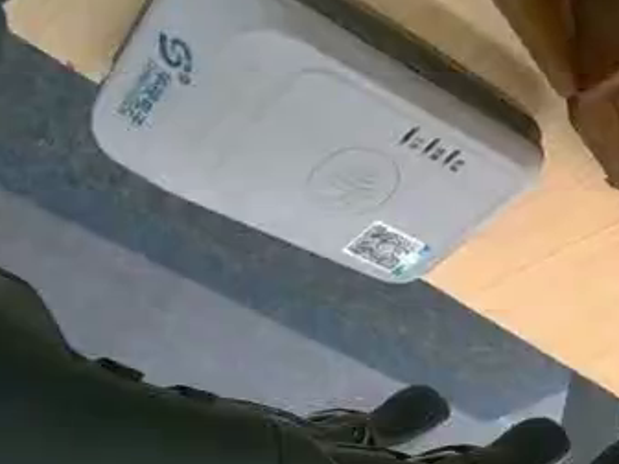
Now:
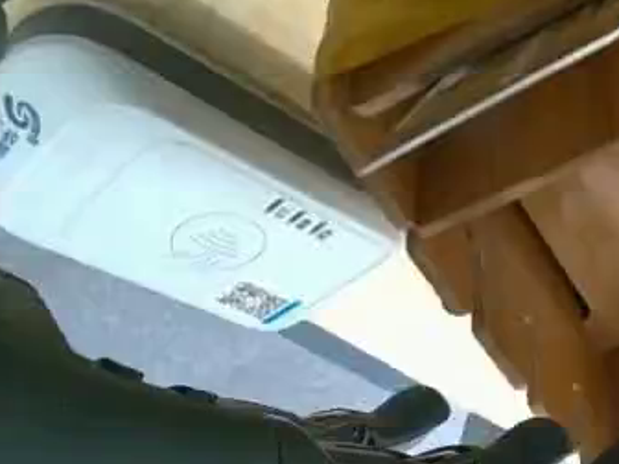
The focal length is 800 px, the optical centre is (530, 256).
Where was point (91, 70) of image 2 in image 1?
[238, 1]
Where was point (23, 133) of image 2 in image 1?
[175, 73]
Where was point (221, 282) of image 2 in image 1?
[356, 228]
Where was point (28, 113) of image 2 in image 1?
[181, 51]
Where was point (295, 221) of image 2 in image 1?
[430, 152]
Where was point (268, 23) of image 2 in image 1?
out of view
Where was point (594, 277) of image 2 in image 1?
out of view
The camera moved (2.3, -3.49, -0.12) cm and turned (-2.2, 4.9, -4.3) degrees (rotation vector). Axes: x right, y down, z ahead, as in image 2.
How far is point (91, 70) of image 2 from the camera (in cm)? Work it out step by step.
In image 1: (238, 1)
Lens distortion: small
Corrected for the turn = (238, 1) rotated by (2.2, -4.9, 4.3) degrees = (176, -68)
Shift in y = -68 - 70 = -138 px
Pixels from centre = -68 - 256 = -324 px
Depth = (focal length · move down - pixels from centre · move ahead) / shift = (800 · (-3.49) - (-324) · (-0.12)) / (-138) = (-2792 - 38.88) / (-138) = -2830.88 / (-138) = 20.5 cm
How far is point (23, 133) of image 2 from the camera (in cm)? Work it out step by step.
In image 1: (175, 73)
Lens distortion: too large to triangulate
Depth ≈ 21.1 cm
